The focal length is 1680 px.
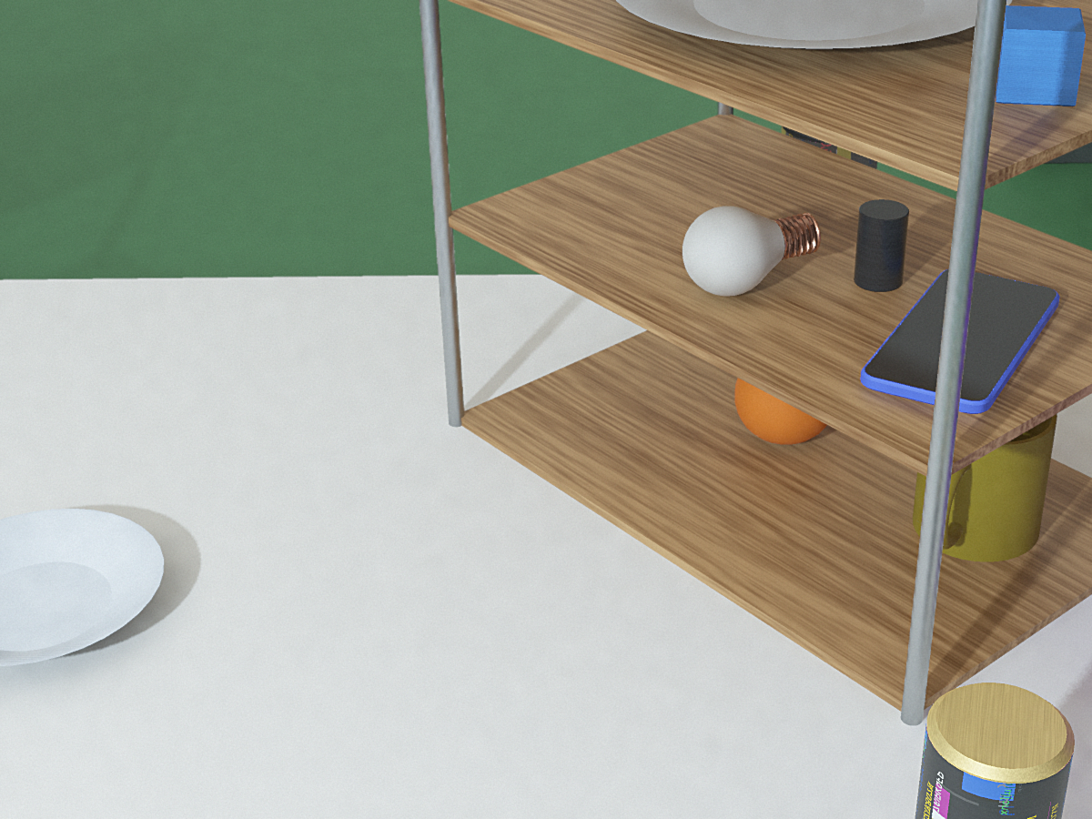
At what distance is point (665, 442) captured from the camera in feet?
3.913

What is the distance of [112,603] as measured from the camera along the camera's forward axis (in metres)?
1.055

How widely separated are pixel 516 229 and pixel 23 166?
3.025 m

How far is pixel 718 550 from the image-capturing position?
1.082 m

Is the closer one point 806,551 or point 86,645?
point 86,645

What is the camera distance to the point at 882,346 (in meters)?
0.961

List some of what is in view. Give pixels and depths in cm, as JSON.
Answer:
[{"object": "block", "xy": [1040, 55], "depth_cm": 84.5}, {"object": "cylinder", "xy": [881, 245], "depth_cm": 101.7}]

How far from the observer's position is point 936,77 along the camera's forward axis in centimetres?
89.7

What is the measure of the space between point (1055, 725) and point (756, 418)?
0.424m

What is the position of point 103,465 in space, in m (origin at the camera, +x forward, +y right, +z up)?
(1.201, -0.316, -0.040)

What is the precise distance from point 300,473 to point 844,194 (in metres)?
0.426

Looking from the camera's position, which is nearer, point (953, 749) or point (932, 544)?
point (953, 749)

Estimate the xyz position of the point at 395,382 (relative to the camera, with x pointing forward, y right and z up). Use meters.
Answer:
(1.289, -0.116, 0.021)

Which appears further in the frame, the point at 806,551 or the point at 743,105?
the point at 806,551

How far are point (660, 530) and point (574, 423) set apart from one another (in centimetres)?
14.5

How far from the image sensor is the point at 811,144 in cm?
128.6

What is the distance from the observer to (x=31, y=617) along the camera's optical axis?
1.048m

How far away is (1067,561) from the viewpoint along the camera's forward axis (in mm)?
1062
